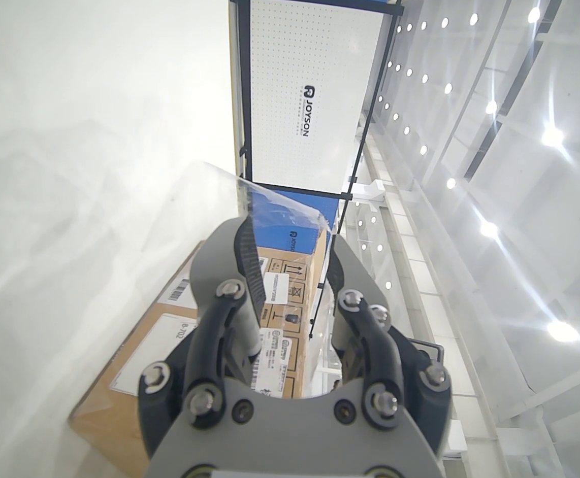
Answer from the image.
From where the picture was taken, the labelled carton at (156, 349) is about 20.2 cm away.
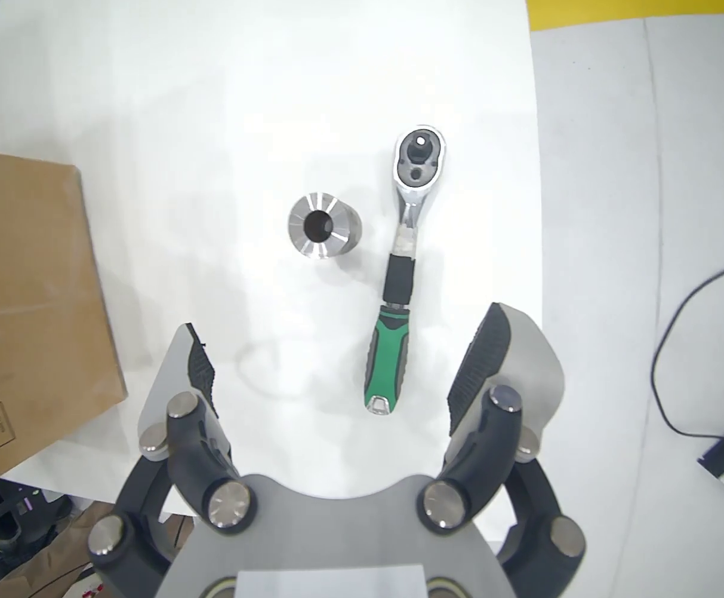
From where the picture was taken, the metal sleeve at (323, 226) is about 18.4 cm away.
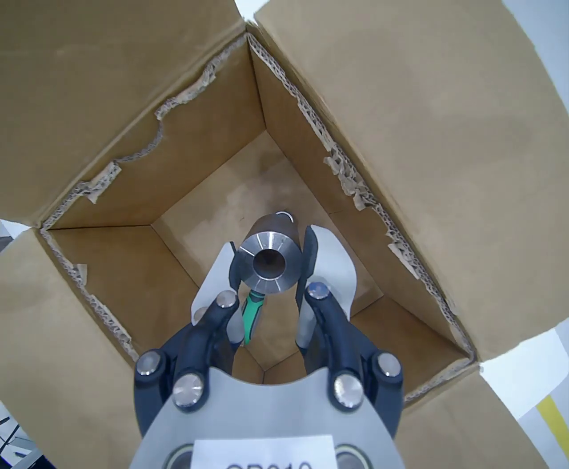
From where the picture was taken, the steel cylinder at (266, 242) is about 11.3 cm away.
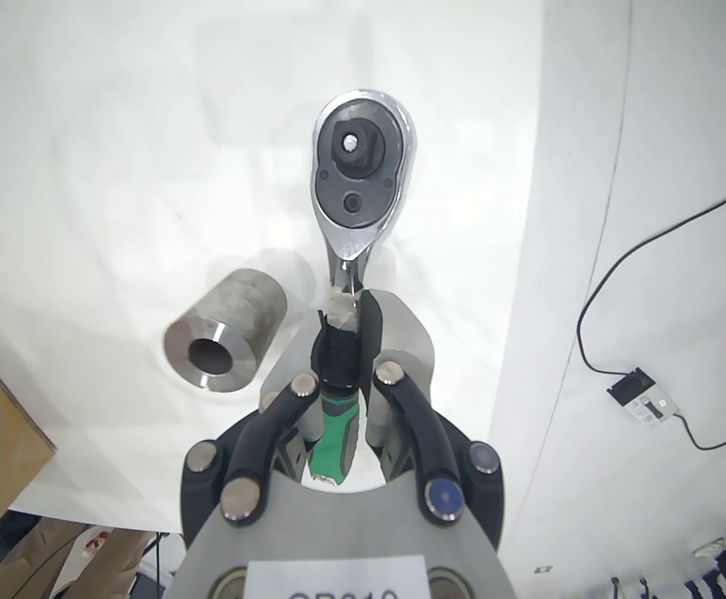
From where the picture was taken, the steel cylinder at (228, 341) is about 10.2 cm away.
